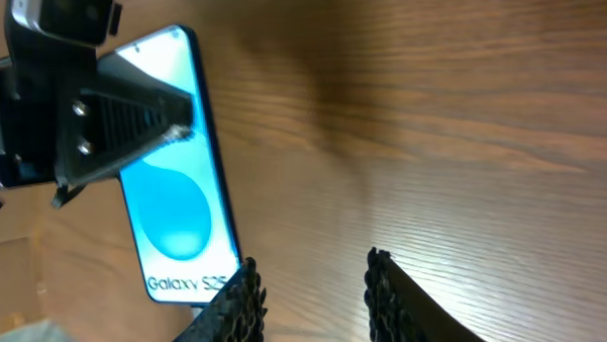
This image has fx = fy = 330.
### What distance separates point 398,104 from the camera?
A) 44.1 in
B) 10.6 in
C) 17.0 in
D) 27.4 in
B) 10.6 in

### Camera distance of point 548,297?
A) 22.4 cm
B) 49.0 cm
A) 22.4 cm

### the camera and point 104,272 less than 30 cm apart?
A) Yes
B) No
B) No

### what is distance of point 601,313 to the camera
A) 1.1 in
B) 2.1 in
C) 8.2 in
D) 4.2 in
C) 8.2 in

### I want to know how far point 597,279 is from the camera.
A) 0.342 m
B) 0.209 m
B) 0.209 m

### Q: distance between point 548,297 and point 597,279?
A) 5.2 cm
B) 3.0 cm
B) 3.0 cm

